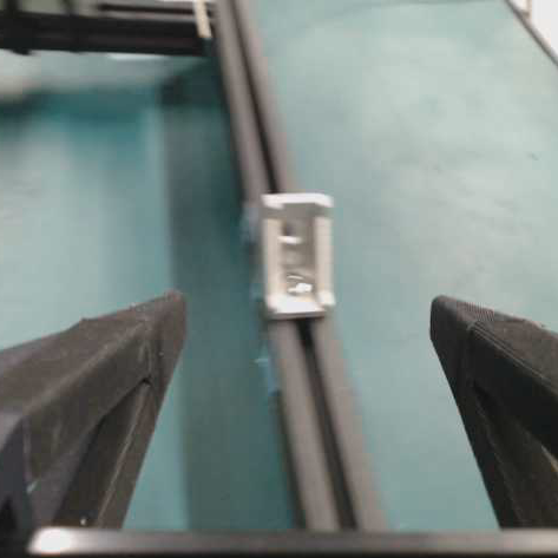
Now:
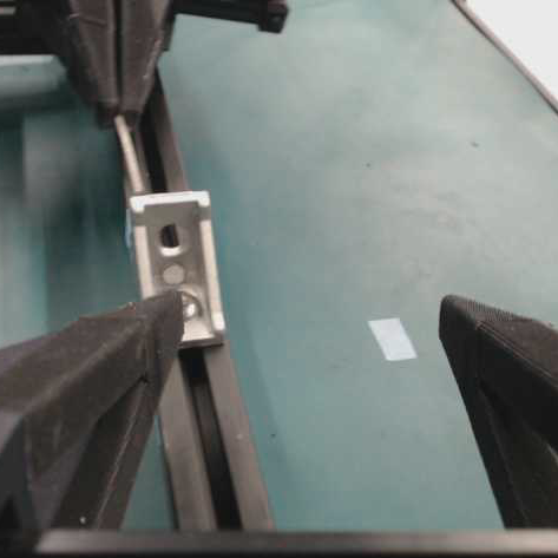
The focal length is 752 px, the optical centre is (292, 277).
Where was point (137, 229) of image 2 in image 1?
[266, 221]
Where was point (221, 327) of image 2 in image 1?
[329, 302]
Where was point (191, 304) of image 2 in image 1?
[303, 283]
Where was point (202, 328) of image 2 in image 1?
[311, 303]
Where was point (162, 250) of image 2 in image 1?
[284, 239]
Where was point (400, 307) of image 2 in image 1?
[461, 295]
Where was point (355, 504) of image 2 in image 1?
[420, 448]
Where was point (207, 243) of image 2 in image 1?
[320, 235]
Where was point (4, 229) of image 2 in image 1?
[136, 208]
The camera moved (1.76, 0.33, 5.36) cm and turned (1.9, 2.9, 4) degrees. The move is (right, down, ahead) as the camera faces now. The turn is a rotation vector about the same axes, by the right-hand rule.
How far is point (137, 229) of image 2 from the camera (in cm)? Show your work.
Same point in image 1: (266, 221)
Lens distortion: small
Without the rotation = (266, 221) rotated by (-1.9, -2.9, -4) degrees = (225, 249)
Parallax in x = 225 - 137 = 88 px
Pixels from centre = 225 - 292 = -67 px
Depth = (focal length * move right - pixels from centre * move ahead) / parallax = (752 * 1.76 - (-67) * 5.36) / 88 = (1323.52 - (-359.12)) / 88 = 1682.64 / 88 = 19.1 cm
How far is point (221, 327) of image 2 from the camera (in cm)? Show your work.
Same point in image 1: (329, 302)
Lens distortion: small
Without the rotation = (329, 302) rotated by (-1.9, -2.9, -4) degrees = (293, 326)
Parallax in x = 293 - 221 = 72 px
Pixels from centre = 293 - 292 = 1 px
Depth = (focal length * move right - pixels from centre * move ahead) / parallax = (752 * 1.76 - 1 * 5.36) / 72 = (1323.52 - 5.36) / 72 = 1318.16 / 72 = 18.3 cm
